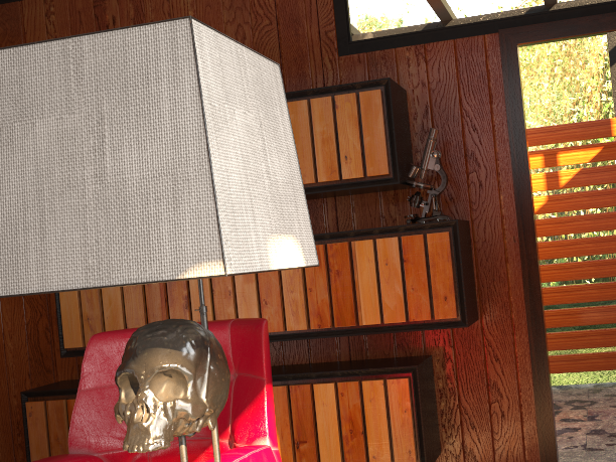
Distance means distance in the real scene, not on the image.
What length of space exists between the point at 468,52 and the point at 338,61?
53 cm

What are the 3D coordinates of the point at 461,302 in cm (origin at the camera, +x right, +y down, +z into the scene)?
(55, 26, 318)

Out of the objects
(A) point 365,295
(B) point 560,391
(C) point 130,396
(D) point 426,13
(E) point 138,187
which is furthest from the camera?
(B) point 560,391

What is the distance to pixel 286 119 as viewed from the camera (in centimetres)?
120

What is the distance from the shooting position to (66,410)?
366 centimetres

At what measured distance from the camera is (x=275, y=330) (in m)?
3.37

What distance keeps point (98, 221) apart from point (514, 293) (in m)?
2.65

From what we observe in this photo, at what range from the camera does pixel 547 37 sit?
336cm

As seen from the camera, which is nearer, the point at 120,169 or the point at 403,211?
the point at 120,169

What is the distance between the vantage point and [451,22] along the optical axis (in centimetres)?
351

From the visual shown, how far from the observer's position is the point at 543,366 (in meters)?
3.36

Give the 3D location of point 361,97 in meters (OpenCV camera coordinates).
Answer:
(0.20, -0.49, 3.27)

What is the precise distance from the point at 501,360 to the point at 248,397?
4.32 feet

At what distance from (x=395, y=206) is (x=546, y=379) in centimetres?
90

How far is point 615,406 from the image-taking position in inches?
218

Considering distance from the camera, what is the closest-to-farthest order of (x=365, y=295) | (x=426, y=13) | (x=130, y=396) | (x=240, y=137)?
(x=240, y=137) < (x=130, y=396) < (x=365, y=295) < (x=426, y=13)

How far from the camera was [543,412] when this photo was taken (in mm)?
3357

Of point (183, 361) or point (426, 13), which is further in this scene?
point (426, 13)

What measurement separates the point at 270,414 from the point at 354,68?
1.70 m

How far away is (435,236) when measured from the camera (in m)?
3.18

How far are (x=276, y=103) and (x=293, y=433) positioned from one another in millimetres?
2392

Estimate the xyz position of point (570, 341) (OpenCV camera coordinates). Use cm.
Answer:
(193, 82, 644)

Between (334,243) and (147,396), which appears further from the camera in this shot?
(334,243)
